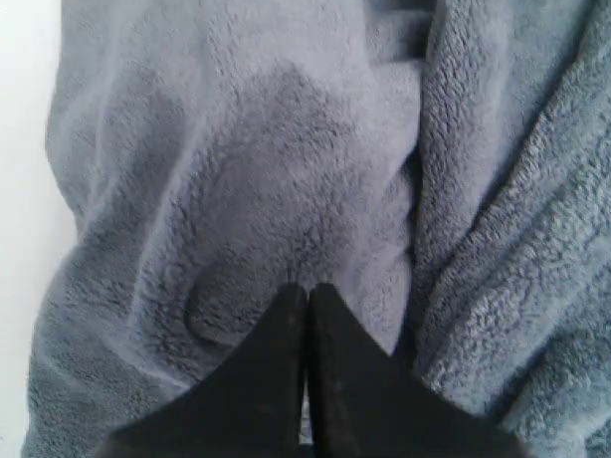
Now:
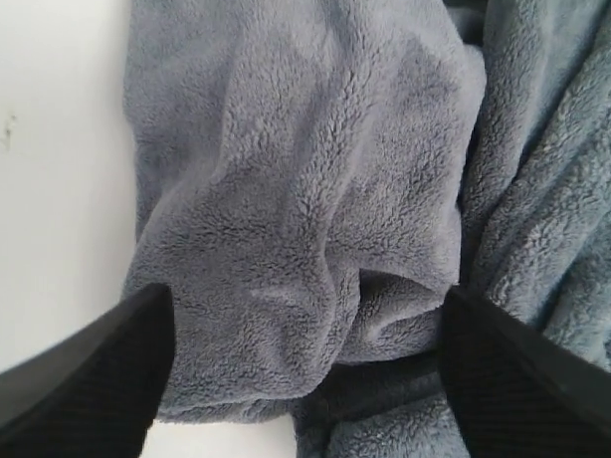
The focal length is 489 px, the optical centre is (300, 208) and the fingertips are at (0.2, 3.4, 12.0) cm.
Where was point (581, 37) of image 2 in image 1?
[562, 38]
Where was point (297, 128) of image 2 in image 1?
[157, 185]
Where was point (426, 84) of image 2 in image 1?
[309, 126]
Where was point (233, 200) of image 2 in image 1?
[92, 269]
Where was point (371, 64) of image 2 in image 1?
[227, 107]
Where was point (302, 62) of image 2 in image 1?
[165, 105]
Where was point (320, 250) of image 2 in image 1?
[174, 335]
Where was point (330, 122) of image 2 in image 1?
[178, 182]
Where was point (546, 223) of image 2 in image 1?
[497, 294]
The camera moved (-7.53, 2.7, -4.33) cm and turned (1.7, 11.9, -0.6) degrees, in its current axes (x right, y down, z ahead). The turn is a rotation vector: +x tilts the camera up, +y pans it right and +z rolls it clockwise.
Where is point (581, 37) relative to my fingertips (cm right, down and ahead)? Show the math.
Same point in image 1: (562, 38)
Lens distortion: small
With the camera's turn undone = (562, 38) rotated by (-1.7, -11.9, 0.6) degrees = (443, 69)
Disparity in x = 443 - 581 = -138 px
Pixels from centre = 443 - 300 = 143 px
Depth = (focal length * move right - pixels from centre * move ahead) / disparity = (489 * (-7.53) - 143 * (-4.33)) / (-138) = (-3682.17 - (-619.19)) / (-138) = -3062.98 / (-138) = 22.2 cm
Right of the camera ~ 12.6 cm
Down from the camera ~ -7.7 cm
Offset = (right, down, depth) - fingertips = (12.6, -7.7, 22.2) - (0.2, 3.4, 12.0) = (12.4, -11.1, 10.2) cm
Between the fingers? no
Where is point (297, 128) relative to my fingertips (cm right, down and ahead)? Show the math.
Same point in image 1: (157, 185)
Lens distortion: small
With the camera's turn undone = (157, 185) rotated by (-1.7, -11.9, 0.6) degrees = (38, 196)
Disparity in x = 38 - 297 = -259 px
Pixels from centre = 38 - 300 = -262 px
Depth = (focal length * move right - pixels from centre * move ahead) / disparity = (489 * (-7.53) - (-262) * (-4.33)) / (-259) = (-3682.17 - 1134.46) / (-259) = -4816.63 / (-259) = 18.6 cm
Right of the camera = (x - centre x) * depth / focal length = (297 - 300) * 18.6 / 489 = -0.1 cm
Down from the camera = (y - centre y) * depth / focal length = (128 - 208) * 18.6 / 489 = -3.0 cm
Offset = (right, down, depth) - fingertips = (-0.1, -3.0, 18.6) - (0.2, 3.4, 12.0) = (-0.3, -6.4, 6.6) cm
Between the fingers? no
